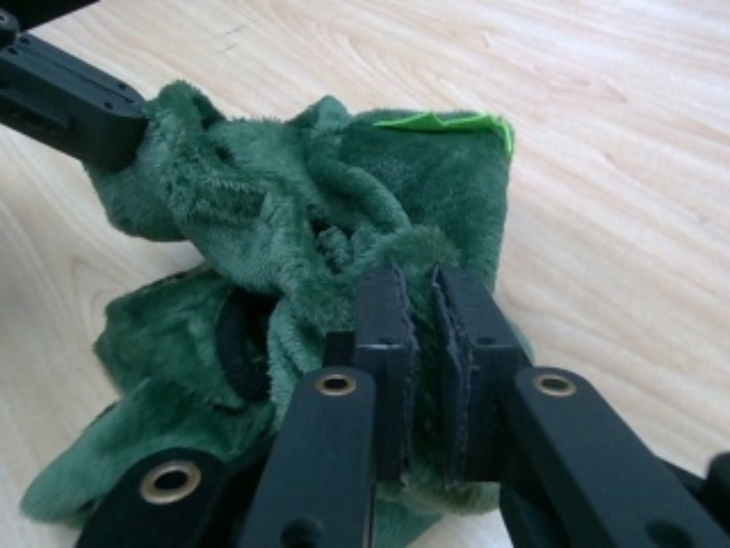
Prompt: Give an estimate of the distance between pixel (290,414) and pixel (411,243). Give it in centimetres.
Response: roughly 5.1 cm

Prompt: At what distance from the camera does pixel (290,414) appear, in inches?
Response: roughly 2.5 in

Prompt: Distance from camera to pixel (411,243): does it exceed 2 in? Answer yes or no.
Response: yes

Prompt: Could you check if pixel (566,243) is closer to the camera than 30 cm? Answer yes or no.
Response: yes

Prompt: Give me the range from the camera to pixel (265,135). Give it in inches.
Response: roughly 6.3 in

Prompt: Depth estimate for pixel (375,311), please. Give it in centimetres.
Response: roughly 8.5 cm

